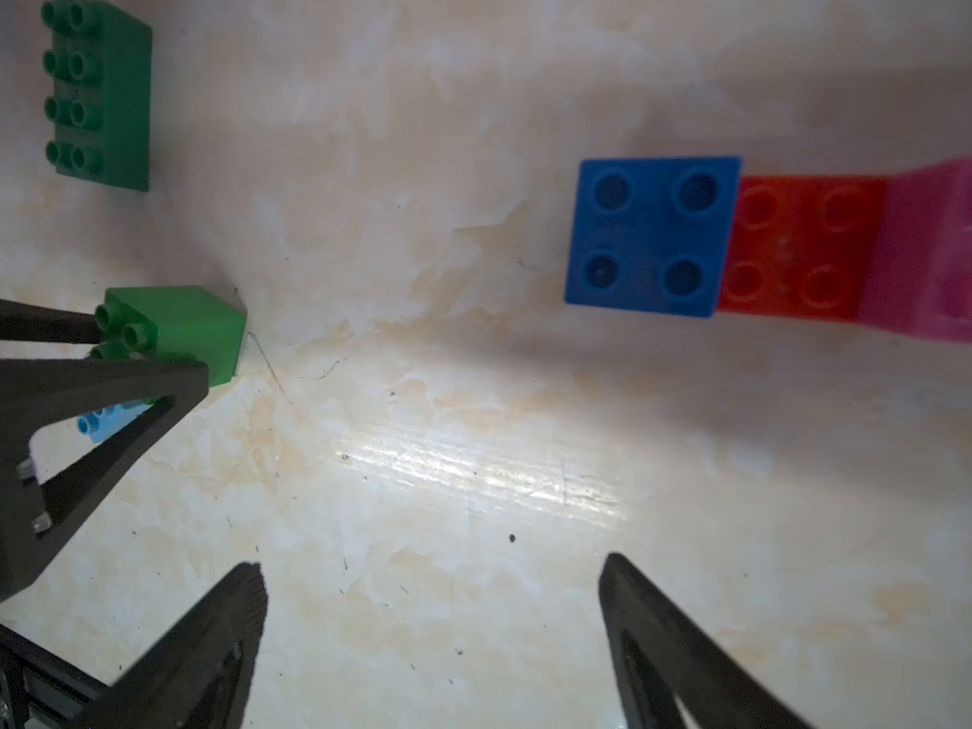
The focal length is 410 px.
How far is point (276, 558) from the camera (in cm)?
20.1
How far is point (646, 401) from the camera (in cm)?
13.5
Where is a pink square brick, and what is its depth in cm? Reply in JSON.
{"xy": [916, 271], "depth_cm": 8.1}
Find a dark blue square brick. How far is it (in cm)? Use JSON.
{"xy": [653, 208], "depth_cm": 9.0}
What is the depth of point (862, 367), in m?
0.115
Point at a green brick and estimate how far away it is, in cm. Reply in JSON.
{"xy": [98, 59], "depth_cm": 16.5}
